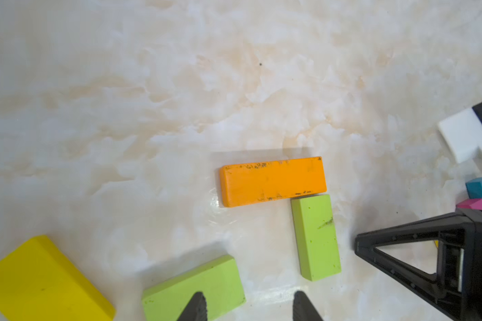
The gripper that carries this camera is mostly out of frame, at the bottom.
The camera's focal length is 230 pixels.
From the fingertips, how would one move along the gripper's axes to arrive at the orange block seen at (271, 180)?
0.015 m to the right; 0.007 m up; 0.091 m forward
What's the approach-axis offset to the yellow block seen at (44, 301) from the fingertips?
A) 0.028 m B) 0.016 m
B
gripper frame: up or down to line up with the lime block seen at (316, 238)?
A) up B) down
B
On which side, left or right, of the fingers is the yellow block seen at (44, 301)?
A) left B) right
A
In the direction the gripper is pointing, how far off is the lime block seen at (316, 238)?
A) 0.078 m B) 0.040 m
A
